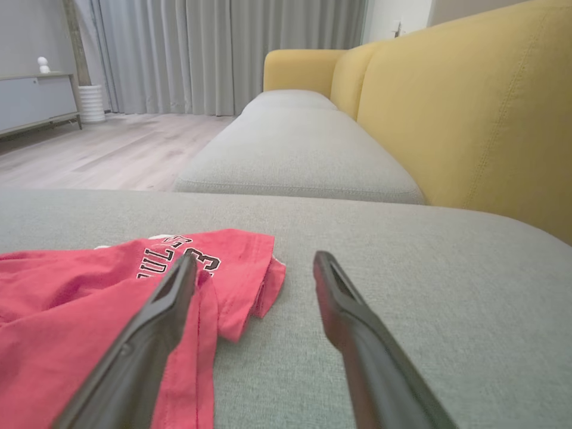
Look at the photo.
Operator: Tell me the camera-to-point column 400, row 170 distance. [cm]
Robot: Approx. 72.2 centimeters.
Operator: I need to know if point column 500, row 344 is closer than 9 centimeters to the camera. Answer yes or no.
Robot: No.
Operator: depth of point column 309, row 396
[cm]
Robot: Approx. 17.3 centimeters.
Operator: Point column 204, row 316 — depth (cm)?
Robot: Approx. 18.5 centimeters.
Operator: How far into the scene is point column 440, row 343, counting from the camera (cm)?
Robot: Approx. 21.7 centimeters.
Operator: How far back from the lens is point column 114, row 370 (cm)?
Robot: Approx. 6.0 centimeters.
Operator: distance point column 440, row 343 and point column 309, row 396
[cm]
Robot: Approx. 10.8 centimeters.
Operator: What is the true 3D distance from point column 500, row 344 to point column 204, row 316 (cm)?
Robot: Approx. 21.5 centimeters.
